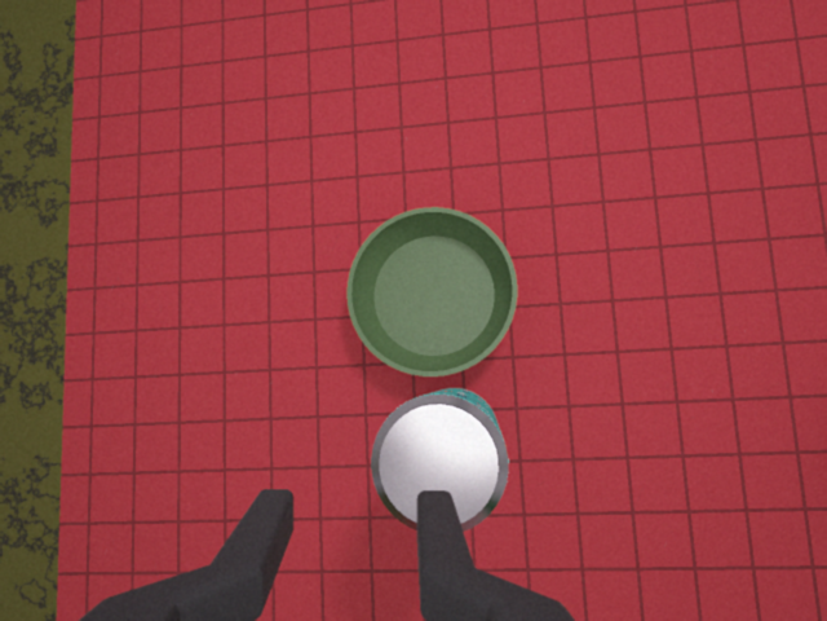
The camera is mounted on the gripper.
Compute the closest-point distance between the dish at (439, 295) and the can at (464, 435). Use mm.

8

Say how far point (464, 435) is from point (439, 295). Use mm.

148

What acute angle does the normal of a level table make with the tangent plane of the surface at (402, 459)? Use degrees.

90

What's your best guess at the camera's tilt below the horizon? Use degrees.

80

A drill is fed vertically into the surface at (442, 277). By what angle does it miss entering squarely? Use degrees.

0

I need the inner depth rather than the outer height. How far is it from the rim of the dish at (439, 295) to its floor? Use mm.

20

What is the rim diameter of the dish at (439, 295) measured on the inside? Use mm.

95

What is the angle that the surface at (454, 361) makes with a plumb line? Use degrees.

27

